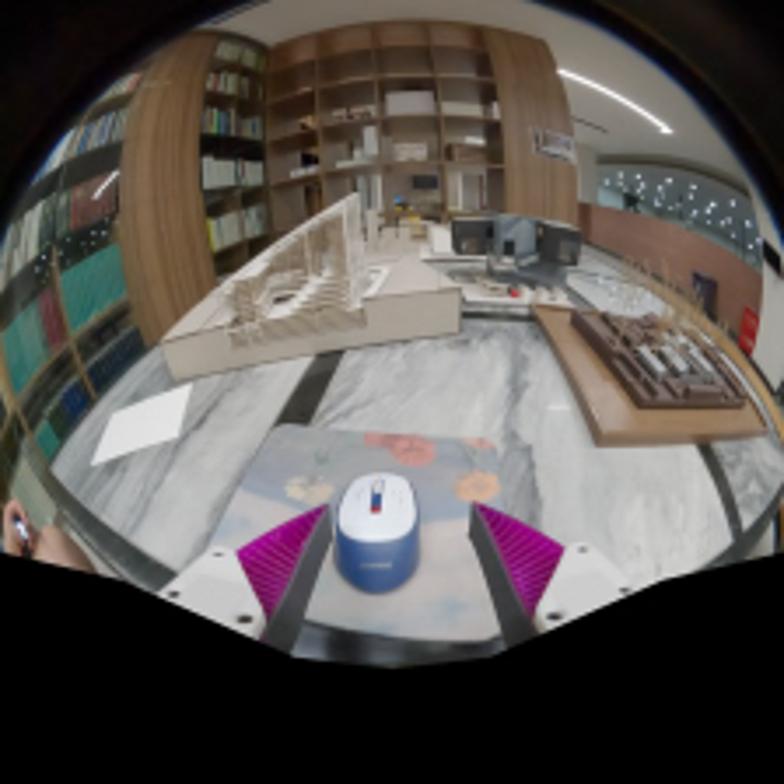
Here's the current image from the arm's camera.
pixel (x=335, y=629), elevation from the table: 0 millimetres
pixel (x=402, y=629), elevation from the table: 0 millimetres
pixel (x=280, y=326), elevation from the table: 59 millimetres
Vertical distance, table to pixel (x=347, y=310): 67 millimetres
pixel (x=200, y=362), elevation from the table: 26 millimetres
